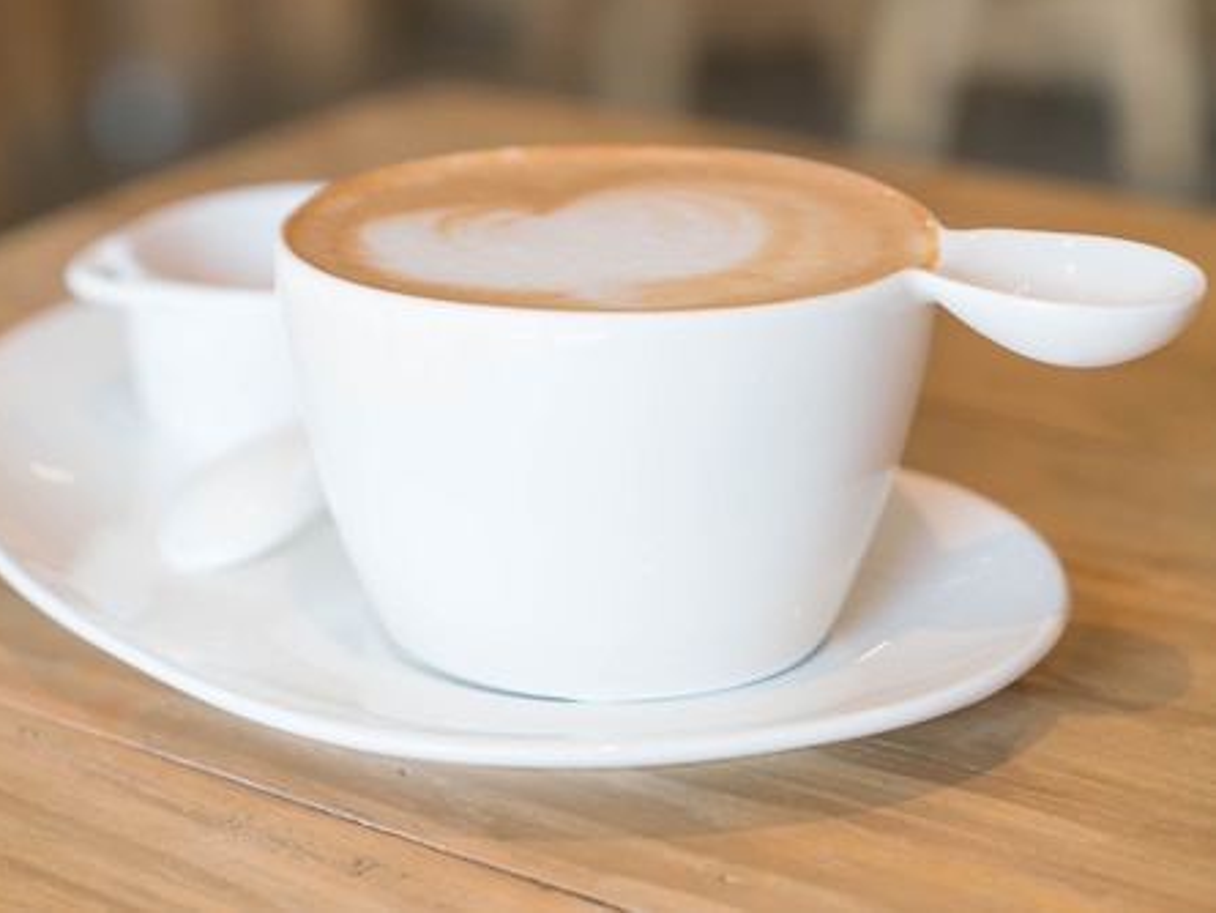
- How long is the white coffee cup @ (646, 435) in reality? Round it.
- roughly 13 cm
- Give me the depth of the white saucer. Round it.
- roughly 53 cm
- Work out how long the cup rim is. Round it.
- roughly 10 cm
